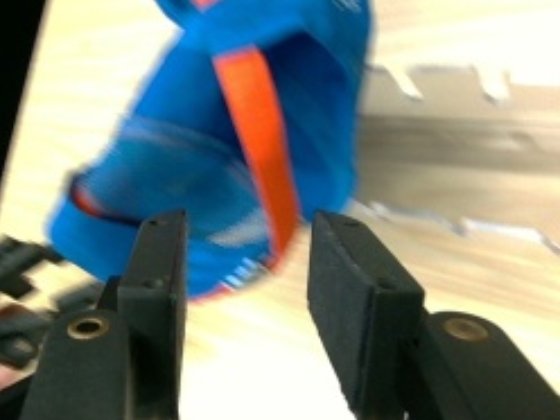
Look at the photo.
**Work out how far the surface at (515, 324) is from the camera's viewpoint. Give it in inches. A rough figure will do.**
Maybe 10 in.

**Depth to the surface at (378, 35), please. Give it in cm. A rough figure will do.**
Close to 31 cm.

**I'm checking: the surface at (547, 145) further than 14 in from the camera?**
No

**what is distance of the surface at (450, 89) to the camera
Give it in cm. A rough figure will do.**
28 cm from the camera.

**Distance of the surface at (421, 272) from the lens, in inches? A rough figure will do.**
It's about 11 in away.

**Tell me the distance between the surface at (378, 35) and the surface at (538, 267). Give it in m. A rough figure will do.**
Somewhere around 0.16 m.

